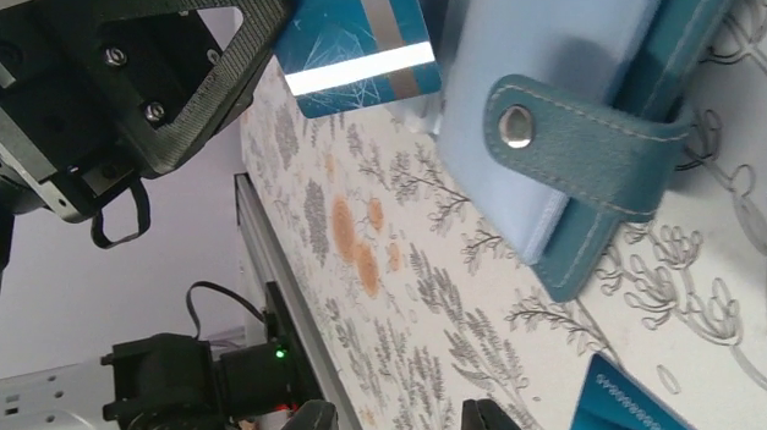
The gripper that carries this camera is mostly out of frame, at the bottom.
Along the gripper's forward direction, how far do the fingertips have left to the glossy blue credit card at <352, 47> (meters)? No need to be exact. It's 0.10 m.
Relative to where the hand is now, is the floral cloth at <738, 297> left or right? Right, no doubt.
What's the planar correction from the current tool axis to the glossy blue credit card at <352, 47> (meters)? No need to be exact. Move 0.02 m to the left and 0.06 m up.
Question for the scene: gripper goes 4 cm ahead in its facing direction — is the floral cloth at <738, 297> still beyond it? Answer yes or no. No
